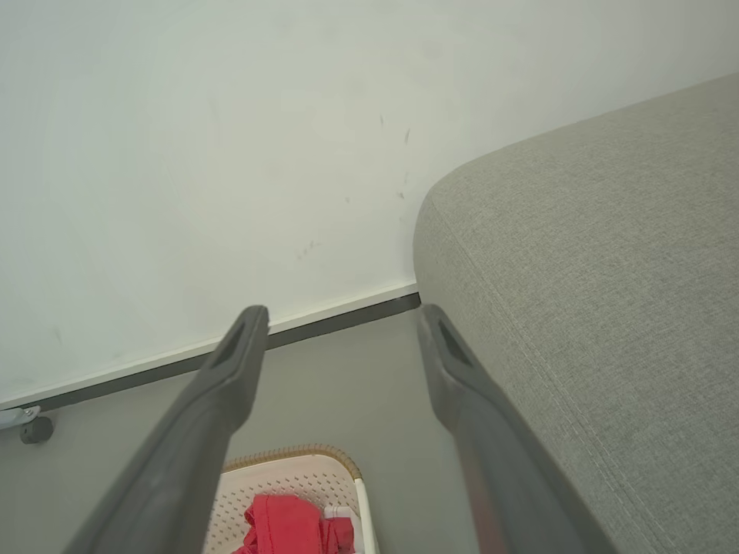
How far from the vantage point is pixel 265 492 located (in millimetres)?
462

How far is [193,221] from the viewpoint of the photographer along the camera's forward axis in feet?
2.068

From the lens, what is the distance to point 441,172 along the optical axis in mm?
628

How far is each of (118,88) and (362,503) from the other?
0.620 metres

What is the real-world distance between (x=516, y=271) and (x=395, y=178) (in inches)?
14.36

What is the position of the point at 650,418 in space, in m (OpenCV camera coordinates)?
(0.144, 0.072, 0.186)

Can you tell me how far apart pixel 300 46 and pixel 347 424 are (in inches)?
22.22

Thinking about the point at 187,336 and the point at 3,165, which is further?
the point at 187,336

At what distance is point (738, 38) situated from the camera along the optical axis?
555 millimetres

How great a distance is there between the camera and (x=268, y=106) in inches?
21.72

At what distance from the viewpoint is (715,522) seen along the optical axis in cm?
14.8

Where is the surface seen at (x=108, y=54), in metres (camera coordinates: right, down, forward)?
(-0.349, -0.299, 0.498)

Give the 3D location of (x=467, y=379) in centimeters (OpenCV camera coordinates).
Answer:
(2.2, 2.3, 8.3)

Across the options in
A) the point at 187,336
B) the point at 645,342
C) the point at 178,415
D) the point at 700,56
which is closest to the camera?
the point at 178,415

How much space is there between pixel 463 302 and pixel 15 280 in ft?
2.629

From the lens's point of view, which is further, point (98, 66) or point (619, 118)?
point (98, 66)

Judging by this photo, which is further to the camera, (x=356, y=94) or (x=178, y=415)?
(x=356, y=94)

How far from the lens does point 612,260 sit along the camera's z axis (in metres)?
0.262

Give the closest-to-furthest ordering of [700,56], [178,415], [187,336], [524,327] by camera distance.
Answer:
1. [178,415]
2. [524,327]
3. [700,56]
4. [187,336]

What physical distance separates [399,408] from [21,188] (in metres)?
0.705

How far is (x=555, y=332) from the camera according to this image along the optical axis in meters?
0.251

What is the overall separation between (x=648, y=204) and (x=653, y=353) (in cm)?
13.7

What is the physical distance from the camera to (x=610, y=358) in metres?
0.218
